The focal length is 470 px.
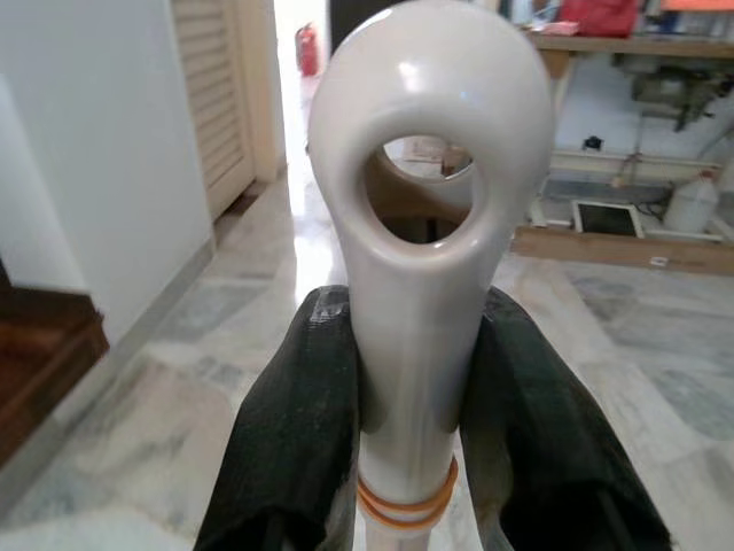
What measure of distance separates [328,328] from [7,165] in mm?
1014

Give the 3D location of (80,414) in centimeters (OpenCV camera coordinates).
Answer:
(-58.9, 28.7, 94.2)

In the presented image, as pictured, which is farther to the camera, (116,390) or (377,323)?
(116,390)

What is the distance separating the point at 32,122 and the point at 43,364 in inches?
17.05

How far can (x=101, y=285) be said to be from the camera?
97.8cm

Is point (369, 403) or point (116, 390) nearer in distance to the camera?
point (369, 403)

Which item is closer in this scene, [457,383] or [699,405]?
[457,383]

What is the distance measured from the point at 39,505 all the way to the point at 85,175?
0.610 meters

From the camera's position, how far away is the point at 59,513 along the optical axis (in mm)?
811

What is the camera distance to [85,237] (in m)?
0.925

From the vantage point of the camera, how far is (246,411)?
2.58 inches

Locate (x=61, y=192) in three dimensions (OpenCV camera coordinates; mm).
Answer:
(-578, -151, 865)

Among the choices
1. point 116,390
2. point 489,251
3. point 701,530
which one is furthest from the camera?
point 116,390

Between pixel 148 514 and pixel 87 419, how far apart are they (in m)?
0.270

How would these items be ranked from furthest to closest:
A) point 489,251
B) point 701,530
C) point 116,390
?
point 116,390 → point 701,530 → point 489,251

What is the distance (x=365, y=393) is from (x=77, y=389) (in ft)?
3.471

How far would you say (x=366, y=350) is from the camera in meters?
0.073

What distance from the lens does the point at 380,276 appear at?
0.063 meters

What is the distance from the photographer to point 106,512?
0.813 meters

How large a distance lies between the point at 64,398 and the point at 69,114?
54.2 cm

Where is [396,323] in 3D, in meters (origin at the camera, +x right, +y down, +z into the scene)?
(0.004, 0.007, 0.067)

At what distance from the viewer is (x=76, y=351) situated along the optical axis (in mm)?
918

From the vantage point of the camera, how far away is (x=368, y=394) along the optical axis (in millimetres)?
78
